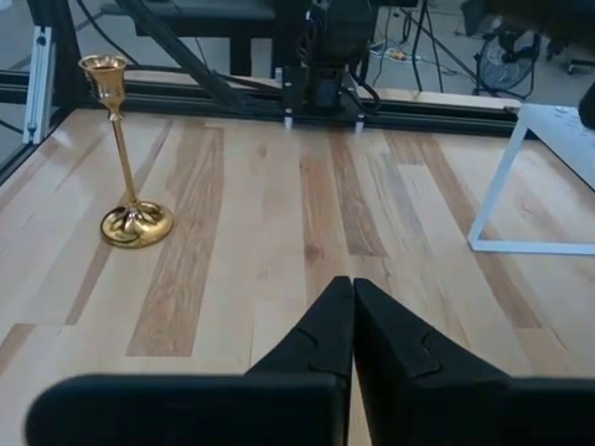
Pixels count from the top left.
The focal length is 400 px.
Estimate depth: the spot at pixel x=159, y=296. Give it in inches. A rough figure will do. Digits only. 13
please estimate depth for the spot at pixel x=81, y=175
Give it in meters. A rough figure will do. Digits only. 0.46
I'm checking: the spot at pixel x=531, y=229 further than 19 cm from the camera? yes
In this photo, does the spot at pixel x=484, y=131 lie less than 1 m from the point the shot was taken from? yes
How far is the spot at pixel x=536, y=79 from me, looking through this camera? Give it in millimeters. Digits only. 3429
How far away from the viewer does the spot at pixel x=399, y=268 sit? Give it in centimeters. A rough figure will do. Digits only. 38
